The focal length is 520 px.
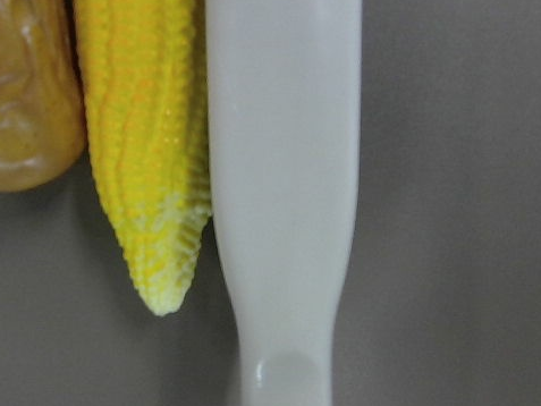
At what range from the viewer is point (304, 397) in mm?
132

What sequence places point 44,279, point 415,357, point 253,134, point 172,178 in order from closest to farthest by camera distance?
point 253,134, point 172,178, point 44,279, point 415,357

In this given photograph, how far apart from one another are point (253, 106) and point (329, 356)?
0.217ft

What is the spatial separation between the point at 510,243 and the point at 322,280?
10.9 centimetres

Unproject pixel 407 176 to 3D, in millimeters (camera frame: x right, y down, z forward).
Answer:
(51, -10, 199)

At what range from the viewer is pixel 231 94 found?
12.7cm

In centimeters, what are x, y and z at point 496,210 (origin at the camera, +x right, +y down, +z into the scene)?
(8.5, 0.3, 20.5)

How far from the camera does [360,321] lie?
202 mm

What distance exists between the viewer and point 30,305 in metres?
0.186

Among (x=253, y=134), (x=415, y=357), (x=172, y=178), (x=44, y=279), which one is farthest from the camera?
(x=415, y=357)

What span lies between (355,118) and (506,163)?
0.098 metres

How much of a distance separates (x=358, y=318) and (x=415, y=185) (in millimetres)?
54

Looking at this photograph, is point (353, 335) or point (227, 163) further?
point (353, 335)

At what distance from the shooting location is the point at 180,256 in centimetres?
16.0

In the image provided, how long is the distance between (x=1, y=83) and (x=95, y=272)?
0.076 metres

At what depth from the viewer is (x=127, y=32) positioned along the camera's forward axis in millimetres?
144

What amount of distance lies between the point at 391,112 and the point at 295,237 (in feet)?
0.286

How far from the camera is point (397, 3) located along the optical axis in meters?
0.191

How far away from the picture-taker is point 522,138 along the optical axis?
0.667 feet

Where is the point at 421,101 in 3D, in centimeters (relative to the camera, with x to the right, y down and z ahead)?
(5.5, -3.7, 19.7)

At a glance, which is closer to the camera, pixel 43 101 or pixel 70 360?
pixel 43 101

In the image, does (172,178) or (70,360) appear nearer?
(172,178)

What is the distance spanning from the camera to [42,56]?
0.141 metres
